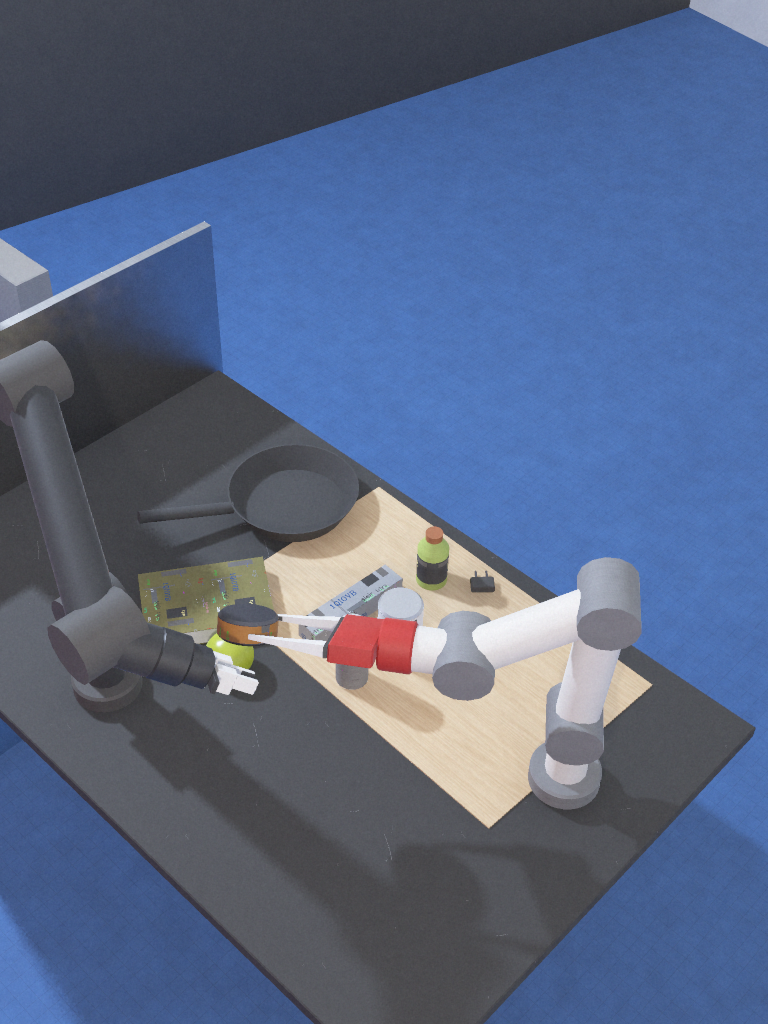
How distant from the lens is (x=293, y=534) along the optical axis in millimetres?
2348

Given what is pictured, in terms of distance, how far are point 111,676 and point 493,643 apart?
0.661 m

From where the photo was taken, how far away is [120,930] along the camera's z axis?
2575 millimetres

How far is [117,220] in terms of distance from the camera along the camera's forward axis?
438.2 centimetres

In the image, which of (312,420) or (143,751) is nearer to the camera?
(143,751)

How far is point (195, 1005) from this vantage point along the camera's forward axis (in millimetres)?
2470

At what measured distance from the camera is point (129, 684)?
6.940ft

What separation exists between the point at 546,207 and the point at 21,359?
3045 millimetres

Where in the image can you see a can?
(246,623)

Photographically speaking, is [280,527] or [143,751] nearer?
[143,751]

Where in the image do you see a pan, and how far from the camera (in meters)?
(281, 494), 2.477 meters

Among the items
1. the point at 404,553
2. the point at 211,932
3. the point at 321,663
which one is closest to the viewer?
the point at 321,663

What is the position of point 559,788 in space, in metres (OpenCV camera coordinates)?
(0.262, 0.412, 1.987)

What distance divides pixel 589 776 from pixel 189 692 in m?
0.649

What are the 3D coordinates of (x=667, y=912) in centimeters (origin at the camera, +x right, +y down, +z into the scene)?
(55.8, 78.9, 262.4)

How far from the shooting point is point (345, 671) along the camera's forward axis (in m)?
2.121

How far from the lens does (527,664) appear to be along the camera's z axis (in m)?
2.201

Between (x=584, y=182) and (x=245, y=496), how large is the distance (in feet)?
8.506

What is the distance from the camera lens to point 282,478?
250.8cm
